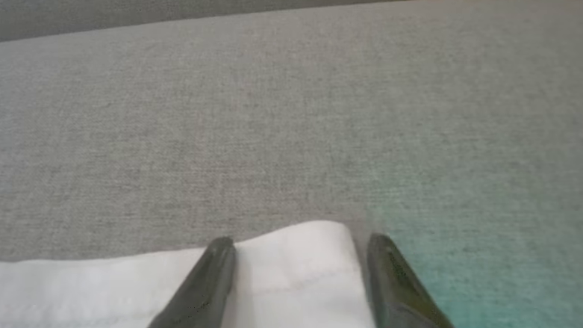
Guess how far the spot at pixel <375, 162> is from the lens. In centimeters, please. 11.4 cm
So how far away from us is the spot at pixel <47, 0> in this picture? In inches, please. 12.1 in
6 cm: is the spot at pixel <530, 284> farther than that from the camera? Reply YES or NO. YES
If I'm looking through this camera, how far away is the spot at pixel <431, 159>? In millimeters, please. 112 mm
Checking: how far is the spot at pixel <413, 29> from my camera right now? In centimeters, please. 15.3 cm
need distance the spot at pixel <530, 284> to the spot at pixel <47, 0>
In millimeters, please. 371 mm
